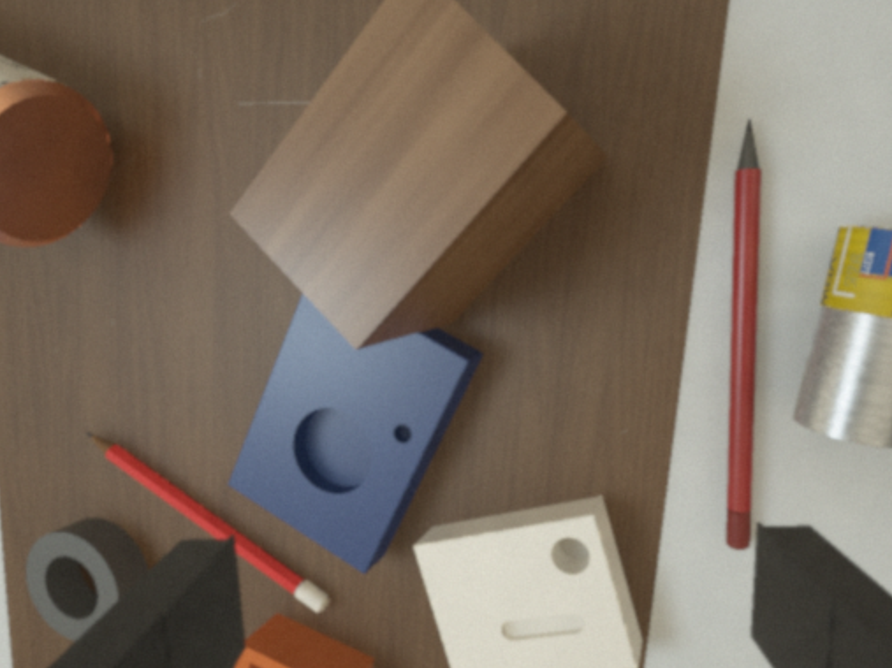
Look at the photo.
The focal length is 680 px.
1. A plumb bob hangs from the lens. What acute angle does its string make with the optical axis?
22 deg
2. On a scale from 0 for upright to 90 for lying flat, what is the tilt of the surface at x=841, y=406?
65 deg
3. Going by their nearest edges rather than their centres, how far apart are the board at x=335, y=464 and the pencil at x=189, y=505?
1 in
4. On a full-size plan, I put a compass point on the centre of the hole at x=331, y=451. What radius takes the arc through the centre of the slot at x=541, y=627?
4 in
